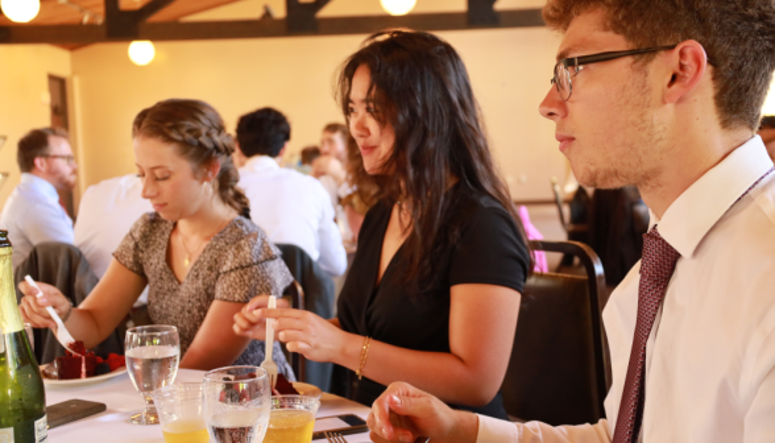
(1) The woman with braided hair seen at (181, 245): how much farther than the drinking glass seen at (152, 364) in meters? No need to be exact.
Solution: 0.8 meters
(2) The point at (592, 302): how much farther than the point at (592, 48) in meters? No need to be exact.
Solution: 0.5 meters
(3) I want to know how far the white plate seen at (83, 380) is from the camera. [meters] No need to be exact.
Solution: 1.7 meters
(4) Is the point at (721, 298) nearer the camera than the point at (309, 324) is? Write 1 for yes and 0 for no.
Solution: 1
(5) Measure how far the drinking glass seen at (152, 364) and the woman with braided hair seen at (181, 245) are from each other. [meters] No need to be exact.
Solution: 0.8 meters
